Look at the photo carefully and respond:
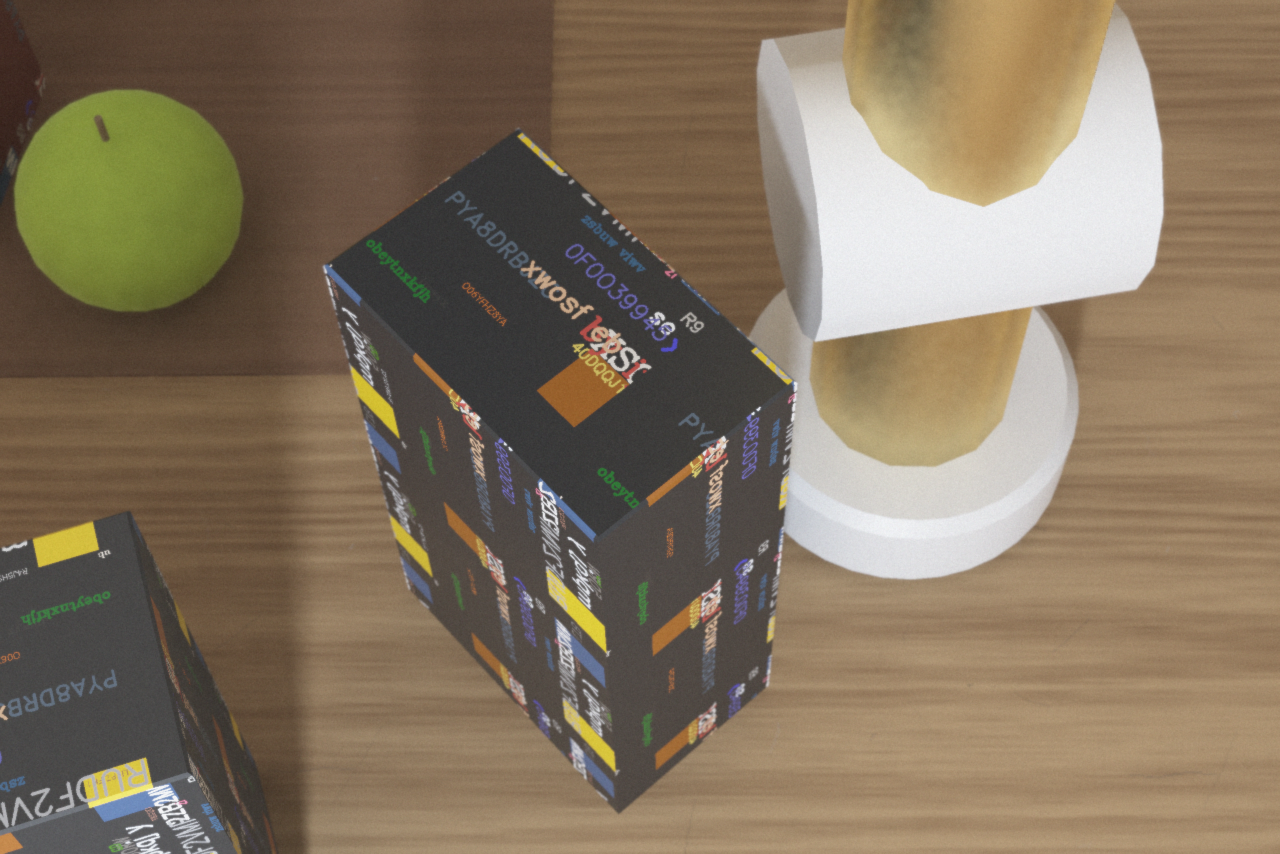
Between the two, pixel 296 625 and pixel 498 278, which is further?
pixel 296 625

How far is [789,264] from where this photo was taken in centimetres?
55.2

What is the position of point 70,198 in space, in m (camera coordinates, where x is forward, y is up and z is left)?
(0.637, 0.069, 0.173)

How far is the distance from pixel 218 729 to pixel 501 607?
0.263 feet

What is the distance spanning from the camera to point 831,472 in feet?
2.021

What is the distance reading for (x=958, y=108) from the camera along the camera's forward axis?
0.471 metres

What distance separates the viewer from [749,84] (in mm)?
731

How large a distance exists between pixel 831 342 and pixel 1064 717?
0.132 m

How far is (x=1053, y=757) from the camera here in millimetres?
608

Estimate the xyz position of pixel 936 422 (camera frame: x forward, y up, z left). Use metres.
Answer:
(0.593, 0.001, -0.084)

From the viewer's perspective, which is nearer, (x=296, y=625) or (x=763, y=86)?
(x=763, y=86)

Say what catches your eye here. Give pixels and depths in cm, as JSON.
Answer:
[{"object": "box", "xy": [572, 460], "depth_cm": 45.8}]

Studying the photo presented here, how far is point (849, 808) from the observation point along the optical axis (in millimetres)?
602

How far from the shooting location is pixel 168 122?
64.9 centimetres

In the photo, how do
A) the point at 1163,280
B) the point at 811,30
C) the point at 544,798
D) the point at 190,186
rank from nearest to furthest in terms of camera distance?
the point at 544,798 → the point at 190,186 → the point at 1163,280 → the point at 811,30

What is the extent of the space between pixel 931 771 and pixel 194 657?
0.217 m

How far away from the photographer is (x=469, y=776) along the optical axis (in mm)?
608

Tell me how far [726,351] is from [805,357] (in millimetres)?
167
